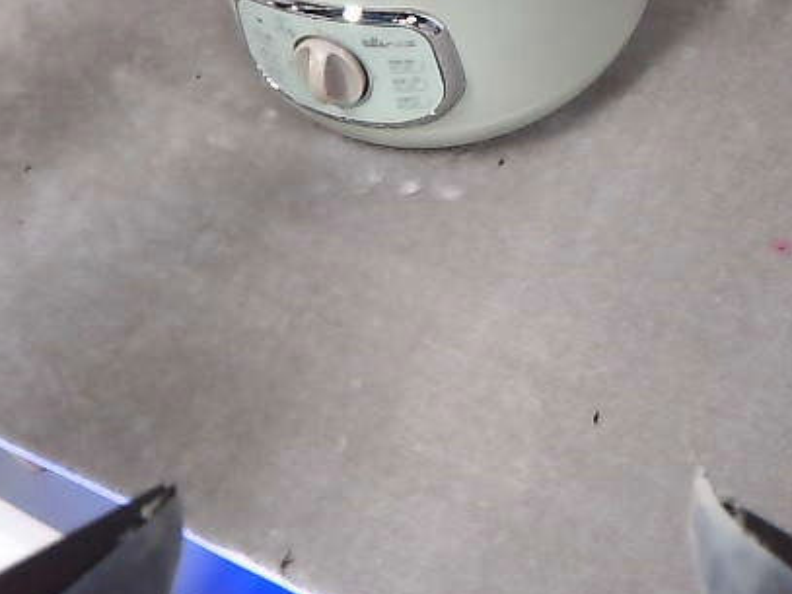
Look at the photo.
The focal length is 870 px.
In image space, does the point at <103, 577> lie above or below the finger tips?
In the picture, the point at <103, 577> is below the finger tips.
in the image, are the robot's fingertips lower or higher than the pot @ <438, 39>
The robot's fingertips are lower in the image.
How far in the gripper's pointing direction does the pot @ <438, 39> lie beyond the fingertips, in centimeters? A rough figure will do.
32 centimeters from the fingertips.
